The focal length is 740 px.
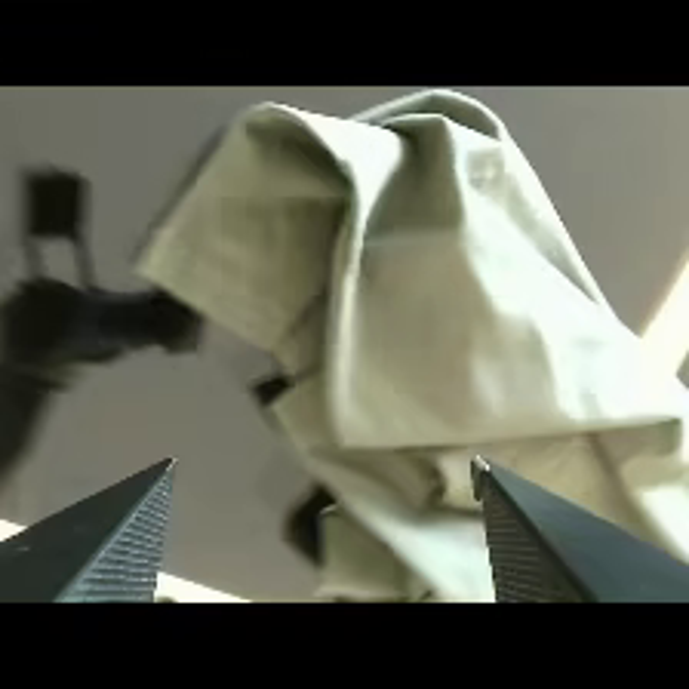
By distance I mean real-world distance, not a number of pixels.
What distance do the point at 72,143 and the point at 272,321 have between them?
10.8cm

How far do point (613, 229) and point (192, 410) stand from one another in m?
0.23

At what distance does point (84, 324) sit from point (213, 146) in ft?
0.30

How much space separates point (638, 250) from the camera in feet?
1.26

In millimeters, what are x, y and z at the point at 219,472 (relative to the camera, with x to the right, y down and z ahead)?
(-45, 52, 331)

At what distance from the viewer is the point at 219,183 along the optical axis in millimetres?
303

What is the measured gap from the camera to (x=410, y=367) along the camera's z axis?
31.4 centimetres

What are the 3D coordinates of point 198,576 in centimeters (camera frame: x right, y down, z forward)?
(-5.6, 10.0, 33.6)

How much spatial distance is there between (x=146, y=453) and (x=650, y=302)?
0.27 m

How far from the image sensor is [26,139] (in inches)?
11.28

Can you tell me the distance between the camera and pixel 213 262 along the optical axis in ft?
1.02

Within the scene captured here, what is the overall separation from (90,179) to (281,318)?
9.6 cm

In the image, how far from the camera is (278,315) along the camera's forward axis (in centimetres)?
32.3

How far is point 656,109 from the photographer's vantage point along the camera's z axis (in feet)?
1.23

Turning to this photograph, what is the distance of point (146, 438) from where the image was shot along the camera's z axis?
1.046ft

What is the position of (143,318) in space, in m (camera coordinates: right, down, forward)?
(-0.075, -0.016, 0.310)

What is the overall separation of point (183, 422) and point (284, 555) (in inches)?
3.20

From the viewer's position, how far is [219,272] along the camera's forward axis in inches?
12.36
